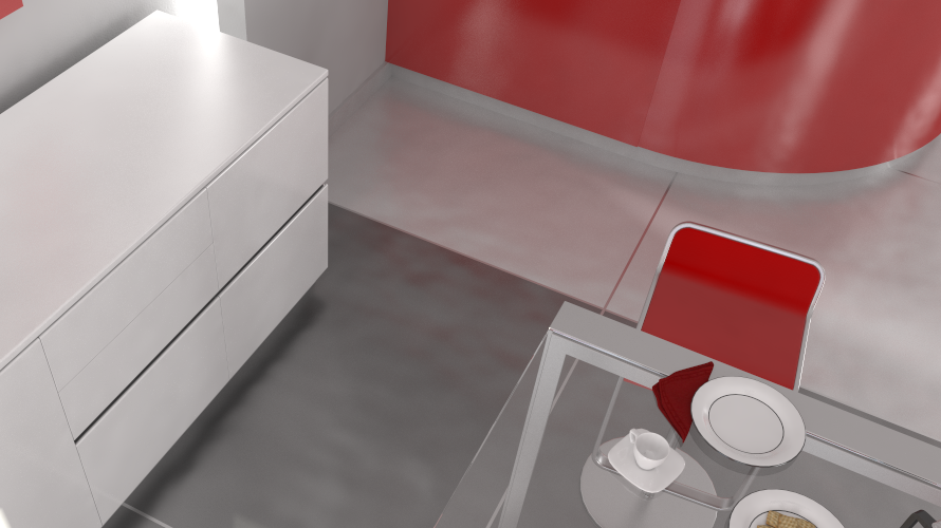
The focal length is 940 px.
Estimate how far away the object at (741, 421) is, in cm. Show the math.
Edge pixels: (693, 422), (804, 422)
Real span: about 20.9 cm
Span in pixels = 804 - 693 = 111 px
Depth = focal length * real span / span in pixels = 940 * 20.9 / 111 = 177.0 cm
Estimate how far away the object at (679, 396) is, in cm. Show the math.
Edge pixels: (711, 361), (681, 440)
Real span: about 16.3 cm
Span in pixels = sqrt((711 - 681)^2 + (440 - 361)^2) = 85 px
Depth = focal length * real span / span in pixels = 940 * 16.3 / 85 = 180.3 cm
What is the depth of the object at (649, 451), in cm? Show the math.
Edge pixels: (646, 430), (646, 470)
Real span: about 7.1 cm
Span in pixels = 470 - 430 = 40 px
Depth = focal length * real span / span in pixels = 940 * 7.1 / 40 = 166.8 cm
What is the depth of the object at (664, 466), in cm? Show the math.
Edge pixels: (622, 437), (670, 484)
Real span: about 12.1 cm
Span in pixels = sqrt((670 - 622)^2 + (484 - 437)^2) = 67 px
Depth = focal length * real span / span in pixels = 940 * 12.1 / 67 = 169.8 cm
